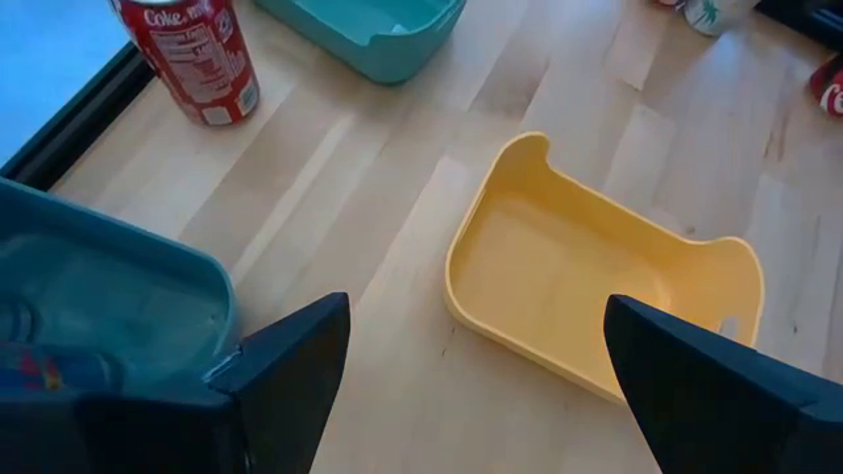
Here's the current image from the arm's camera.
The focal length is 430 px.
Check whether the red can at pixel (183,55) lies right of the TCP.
No.
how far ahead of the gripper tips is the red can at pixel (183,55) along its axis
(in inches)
Around 7.6 inches.
